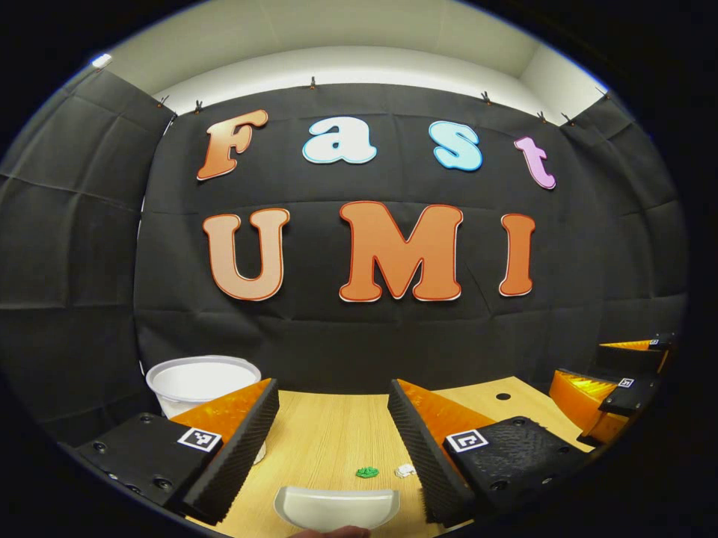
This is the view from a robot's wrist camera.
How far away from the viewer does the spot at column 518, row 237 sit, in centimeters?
59.4 cm.
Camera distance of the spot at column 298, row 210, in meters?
0.578 m, roughly.
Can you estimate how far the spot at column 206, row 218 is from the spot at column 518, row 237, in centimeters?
Best guess: 92.4 cm.
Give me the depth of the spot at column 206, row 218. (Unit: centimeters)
About 58.1 cm.
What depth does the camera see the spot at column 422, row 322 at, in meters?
0.581 m.
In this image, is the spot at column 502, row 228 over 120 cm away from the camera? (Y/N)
N
